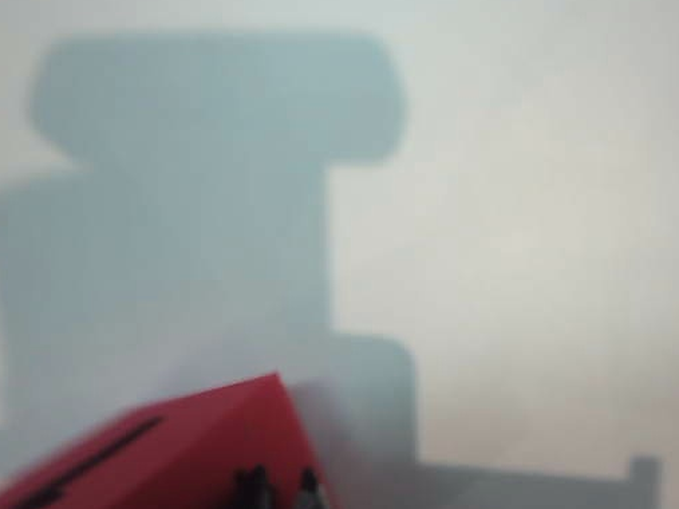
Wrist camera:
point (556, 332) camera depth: 0.131m
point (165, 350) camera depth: 0.147m
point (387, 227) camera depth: 0.135m
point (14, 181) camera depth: 0.149m
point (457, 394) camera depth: 0.137m
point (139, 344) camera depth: 0.148m
